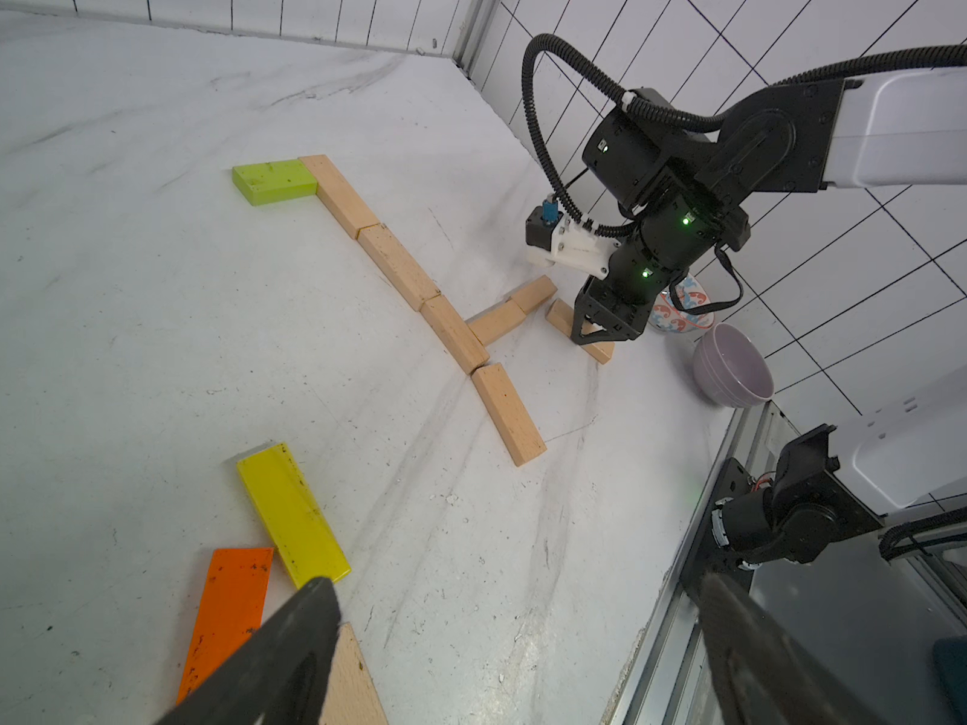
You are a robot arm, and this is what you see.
Euclidean distance to the yellow block @ <286, 507> from fingertips: 20.4 centimeters
the plain wood block @ <496, 388> ahead of fingertips along the approach axis: 26.3 centimeters
the orange block @ <230, 612> observed depth: 21.2 centimeters
end effector aim correction toward the orange block @ <230, 612>: left by 14.6 centimeters; down by 11.6 centimeters
the plain wood block @ <496, 388> L-R distance from jaws: left by 1.2 centimeters
